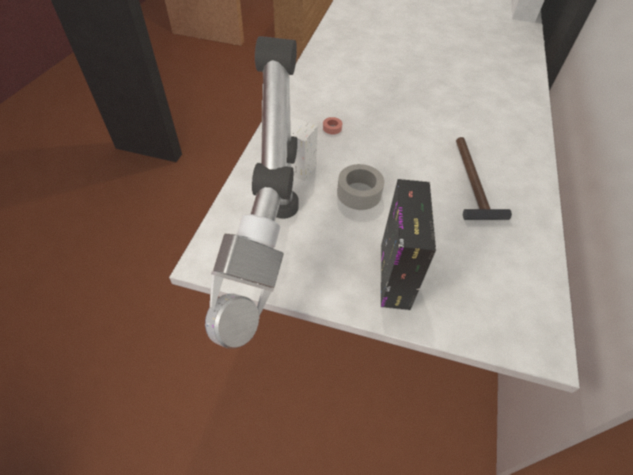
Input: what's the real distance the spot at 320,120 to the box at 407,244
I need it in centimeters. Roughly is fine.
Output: 67
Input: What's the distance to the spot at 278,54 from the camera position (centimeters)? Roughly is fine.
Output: 70
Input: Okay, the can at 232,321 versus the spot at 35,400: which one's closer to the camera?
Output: can at 232,321
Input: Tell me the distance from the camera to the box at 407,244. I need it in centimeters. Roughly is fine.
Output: 72
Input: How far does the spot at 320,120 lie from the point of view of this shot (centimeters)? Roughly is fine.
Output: 126
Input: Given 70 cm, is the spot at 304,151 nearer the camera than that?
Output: No.
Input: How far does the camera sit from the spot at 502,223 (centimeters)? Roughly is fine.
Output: 104
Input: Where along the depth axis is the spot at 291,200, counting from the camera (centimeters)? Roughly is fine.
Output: 101
